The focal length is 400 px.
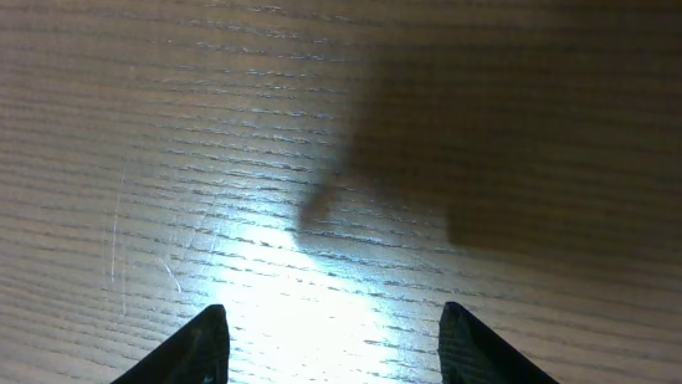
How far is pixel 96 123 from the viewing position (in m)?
0.12

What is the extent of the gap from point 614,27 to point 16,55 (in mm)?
172

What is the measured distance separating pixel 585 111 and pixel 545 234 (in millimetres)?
34

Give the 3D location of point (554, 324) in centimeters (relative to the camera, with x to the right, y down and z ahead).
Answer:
(6.2, 3.9, 11.8)

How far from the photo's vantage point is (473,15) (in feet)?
0.34

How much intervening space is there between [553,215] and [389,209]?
0.04 metres

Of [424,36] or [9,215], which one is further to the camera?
[9,215]

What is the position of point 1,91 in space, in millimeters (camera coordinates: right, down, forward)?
(-110, -33, 127)

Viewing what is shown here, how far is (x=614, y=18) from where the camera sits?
100mm

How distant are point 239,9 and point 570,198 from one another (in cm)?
10.5

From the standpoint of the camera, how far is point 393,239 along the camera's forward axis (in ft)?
0.39

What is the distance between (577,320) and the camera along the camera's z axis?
117mm

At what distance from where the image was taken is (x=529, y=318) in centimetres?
11.8

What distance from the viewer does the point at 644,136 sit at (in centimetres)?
10.5

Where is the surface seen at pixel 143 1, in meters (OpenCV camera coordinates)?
(-0.057, -0.055, 0.115)

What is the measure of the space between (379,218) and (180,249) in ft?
0.21

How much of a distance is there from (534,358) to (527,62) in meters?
0.09

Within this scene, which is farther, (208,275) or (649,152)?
(208,275)

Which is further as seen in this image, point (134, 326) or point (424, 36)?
point (134, 326)

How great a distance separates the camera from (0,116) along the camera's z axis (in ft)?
0.42

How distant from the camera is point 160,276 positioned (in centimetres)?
13.3
